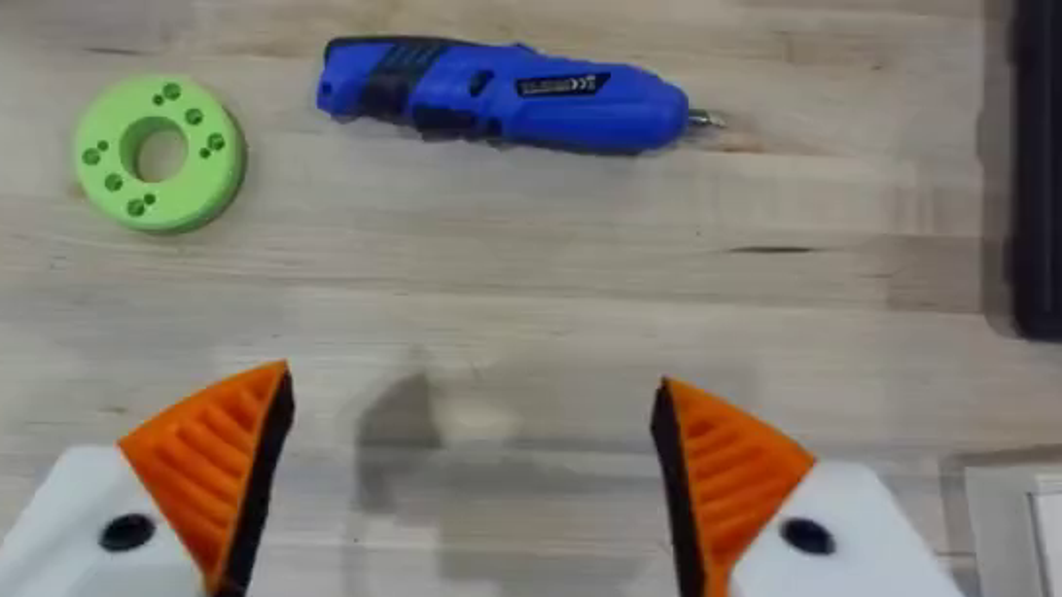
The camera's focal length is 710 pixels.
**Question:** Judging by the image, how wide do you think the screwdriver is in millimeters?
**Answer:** 50

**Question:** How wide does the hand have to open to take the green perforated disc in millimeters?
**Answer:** 92

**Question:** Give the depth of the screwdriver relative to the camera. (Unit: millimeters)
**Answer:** 386

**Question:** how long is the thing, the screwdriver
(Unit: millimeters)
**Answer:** 233

